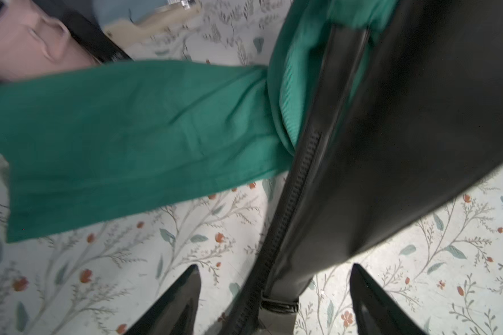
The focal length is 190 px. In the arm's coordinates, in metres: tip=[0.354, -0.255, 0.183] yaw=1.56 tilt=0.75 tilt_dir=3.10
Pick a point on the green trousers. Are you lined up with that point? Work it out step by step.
Green trousers: at (133, 129)
Spot straight below the gripper: (269, 243)
Gap right in the picture ≈ -0.186 m
Gap up in the picture ≈ 0.141 m
Picture right, in the arm's axes = (cos(yaw), sin(yaw)) = (cos(1.56), sin(1.56)) = (0.011, 1.000)
Picture up, in the arm's axes = (-sin(yaw), cos(yaw)) = (-1.000, 0.011)
Move = gap right × picture right + gap up × picture up = -0.186 × (0.011, 1.000) + 0.141 × (-1.000, 0.011) = (-0.143, -0.184) m
Goal = tip + move = (0.354, -0.255) + (-0.143, -0.184) = (0.211, -0.439) m
Length of the move = √((-0.143)² + (-0.184)²) = 0.233 m
Lined up (within 0.02 m)? 0.233 ≥ 0.02, so no
